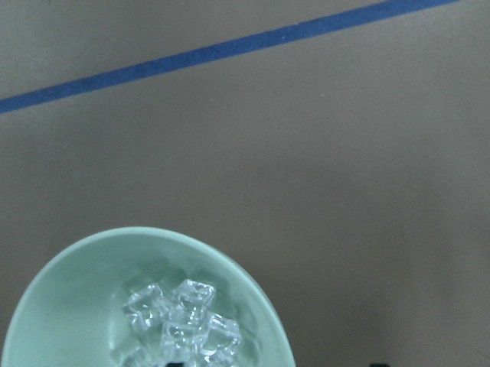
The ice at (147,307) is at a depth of 19.3 centimetres.
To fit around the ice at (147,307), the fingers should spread 2.5 centimetres.
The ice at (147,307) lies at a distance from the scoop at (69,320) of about 3.9 centimetres.
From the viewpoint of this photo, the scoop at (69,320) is 18.1 centimetres away.
